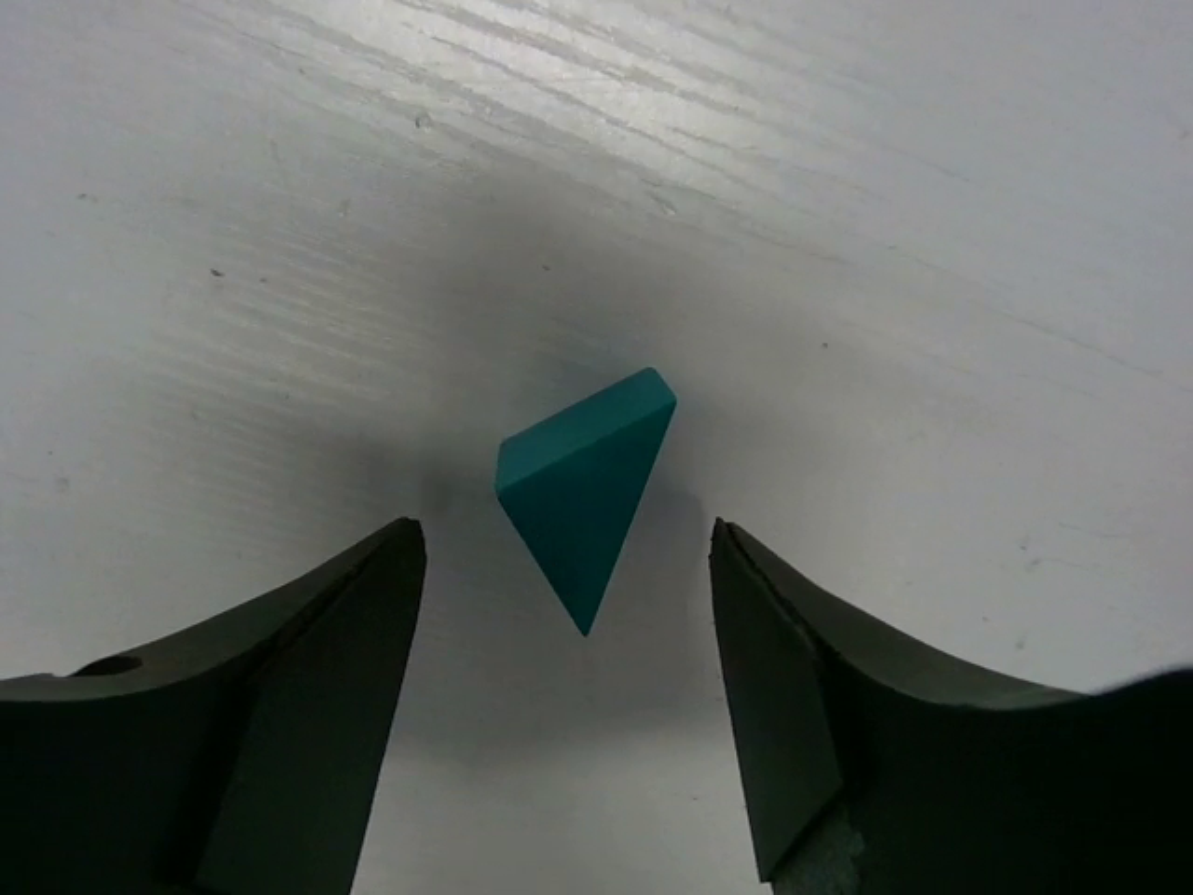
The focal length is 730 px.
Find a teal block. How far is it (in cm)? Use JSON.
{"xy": [573, 474], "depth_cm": 13.2}
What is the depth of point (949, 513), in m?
0.166
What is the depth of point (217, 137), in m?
0.125
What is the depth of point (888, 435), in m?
0.158
